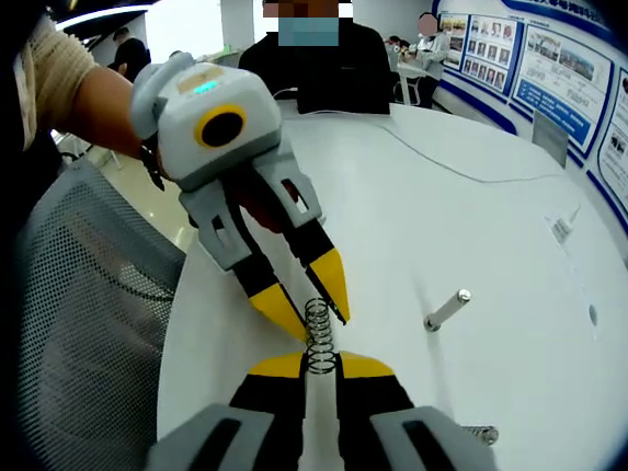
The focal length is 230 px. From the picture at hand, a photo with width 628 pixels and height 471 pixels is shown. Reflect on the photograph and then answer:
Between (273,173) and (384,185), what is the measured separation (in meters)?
0.21

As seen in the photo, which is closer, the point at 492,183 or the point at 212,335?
the point at 212,335

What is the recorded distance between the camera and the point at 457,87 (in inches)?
100.70

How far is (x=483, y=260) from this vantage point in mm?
218

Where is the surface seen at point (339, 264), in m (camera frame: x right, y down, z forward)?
(0.016, 0.018, 0.143)

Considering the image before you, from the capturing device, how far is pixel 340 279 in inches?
5.62

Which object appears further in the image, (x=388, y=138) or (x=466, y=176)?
(x=388, y=138)

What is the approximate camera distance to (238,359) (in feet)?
0.52

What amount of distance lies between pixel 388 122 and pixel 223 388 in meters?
0.56

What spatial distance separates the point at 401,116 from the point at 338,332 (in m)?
0.55

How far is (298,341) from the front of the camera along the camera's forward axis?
0.560ft

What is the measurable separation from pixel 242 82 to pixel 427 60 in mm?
2566

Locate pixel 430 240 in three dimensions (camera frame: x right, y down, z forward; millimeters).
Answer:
(131, 5, 238)

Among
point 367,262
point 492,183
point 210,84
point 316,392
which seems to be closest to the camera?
point 210,84

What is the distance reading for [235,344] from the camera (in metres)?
0.17

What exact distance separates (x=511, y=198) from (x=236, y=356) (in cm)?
47.3

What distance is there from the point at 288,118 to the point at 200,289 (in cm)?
42.0

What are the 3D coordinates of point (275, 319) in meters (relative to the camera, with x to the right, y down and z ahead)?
(-0.023, 0.050, 0.131)

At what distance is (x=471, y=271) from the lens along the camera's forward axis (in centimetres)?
20.9

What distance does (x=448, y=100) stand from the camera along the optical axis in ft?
9.52

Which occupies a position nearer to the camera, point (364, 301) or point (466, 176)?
point (364, 301)

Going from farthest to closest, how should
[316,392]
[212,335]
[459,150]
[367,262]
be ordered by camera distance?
1. [459,150]
2. [367,262]
3. [212,335]
4. [316,392]

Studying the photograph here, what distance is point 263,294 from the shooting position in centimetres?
13.1
